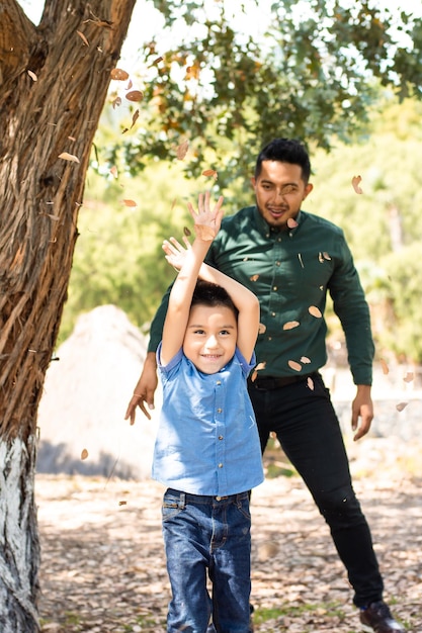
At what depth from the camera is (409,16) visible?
576cm

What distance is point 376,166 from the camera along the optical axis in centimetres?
3109

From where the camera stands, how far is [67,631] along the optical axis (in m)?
4.07

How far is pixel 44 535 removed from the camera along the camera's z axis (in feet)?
21.6

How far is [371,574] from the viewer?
3.76m

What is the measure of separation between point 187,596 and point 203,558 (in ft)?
0.42

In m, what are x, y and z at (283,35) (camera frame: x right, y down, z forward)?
(0.51, -1.96, 6.35)

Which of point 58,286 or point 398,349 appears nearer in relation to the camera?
point 58,286

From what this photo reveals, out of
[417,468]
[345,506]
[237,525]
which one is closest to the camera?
[237,525]

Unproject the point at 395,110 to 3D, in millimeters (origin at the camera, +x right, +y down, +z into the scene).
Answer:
(7840, -8766, 38656)

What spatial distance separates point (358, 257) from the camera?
32.1 meters

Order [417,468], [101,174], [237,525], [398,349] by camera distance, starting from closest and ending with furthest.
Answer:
[237,525] < [101,174] < [417,468] < [398,349]

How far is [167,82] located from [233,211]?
1178 mm

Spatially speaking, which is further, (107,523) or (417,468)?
(417,468)

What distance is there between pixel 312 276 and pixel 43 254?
1.19m

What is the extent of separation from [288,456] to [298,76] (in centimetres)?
336

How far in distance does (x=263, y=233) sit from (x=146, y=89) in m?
2.79

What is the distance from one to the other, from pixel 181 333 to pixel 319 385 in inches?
38.6

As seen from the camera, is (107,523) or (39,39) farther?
(107,523)

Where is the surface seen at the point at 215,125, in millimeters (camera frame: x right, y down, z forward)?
(31, -1472, 7008)

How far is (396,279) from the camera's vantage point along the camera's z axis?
30688mm

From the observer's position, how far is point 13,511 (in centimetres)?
344

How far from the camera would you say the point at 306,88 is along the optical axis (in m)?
6.29
